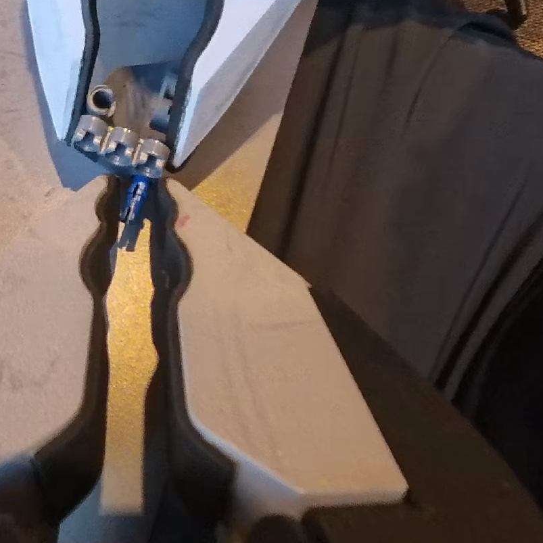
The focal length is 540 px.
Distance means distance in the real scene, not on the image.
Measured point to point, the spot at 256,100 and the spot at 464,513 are 0.129 m apart.
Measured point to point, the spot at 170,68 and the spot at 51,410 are 0.104 m apart.
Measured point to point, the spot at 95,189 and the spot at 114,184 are 0.006 m apart.
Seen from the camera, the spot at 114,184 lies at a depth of 0.120 m.
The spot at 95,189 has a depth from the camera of 0.116 m.
